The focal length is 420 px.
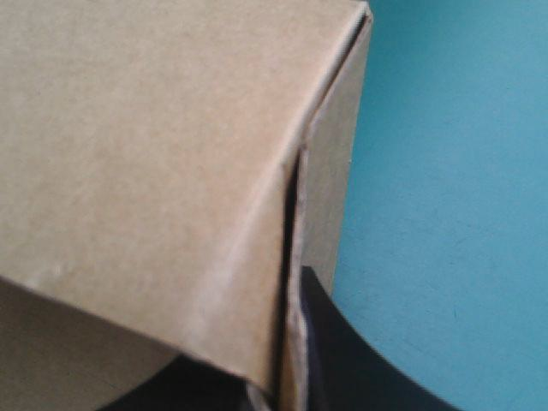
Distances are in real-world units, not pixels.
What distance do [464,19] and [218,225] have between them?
13.12 inches

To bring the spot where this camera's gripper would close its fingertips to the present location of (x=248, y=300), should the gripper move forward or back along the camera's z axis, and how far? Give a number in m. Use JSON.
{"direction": "back", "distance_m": 0.047}

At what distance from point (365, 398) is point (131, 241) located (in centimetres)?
4.5

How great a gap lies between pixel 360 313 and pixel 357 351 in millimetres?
179

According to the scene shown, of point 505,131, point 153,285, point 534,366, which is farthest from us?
point 505,131

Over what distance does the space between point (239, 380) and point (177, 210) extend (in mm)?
31

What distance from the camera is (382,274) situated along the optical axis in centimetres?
25.6

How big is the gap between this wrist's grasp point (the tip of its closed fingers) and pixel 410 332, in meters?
0.148

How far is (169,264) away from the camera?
7.2cm

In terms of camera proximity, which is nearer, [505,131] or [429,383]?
[429,383]

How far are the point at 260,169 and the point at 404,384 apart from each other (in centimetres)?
4.5

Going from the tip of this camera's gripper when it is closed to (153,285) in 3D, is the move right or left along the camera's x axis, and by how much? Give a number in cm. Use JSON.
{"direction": "left", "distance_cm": 2.1}

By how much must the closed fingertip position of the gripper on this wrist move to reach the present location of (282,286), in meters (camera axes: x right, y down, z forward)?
(0.001, -0.011, -0.032)

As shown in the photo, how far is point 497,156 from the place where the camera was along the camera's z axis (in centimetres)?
28.1

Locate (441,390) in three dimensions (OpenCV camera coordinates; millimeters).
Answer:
(88, 108, 224)

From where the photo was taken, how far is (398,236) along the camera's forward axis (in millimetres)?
265

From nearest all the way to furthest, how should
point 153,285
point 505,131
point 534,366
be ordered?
1. point 153,285
2. point 534,366
3. point 505,131

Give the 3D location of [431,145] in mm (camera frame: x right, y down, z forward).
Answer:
(109, -28, 291)

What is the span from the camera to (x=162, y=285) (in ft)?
0.231

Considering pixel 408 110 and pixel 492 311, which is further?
pixel 408 110

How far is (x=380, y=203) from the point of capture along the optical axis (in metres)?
0.277

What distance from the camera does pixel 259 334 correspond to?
0.251 feet

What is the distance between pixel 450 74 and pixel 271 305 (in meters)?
0.287

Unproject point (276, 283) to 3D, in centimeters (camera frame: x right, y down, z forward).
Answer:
(0.1, 2.0, 8.7)

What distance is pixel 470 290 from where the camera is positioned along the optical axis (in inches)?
9.66

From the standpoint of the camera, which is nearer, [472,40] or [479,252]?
[479,252]

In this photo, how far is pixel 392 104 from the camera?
31.0cm
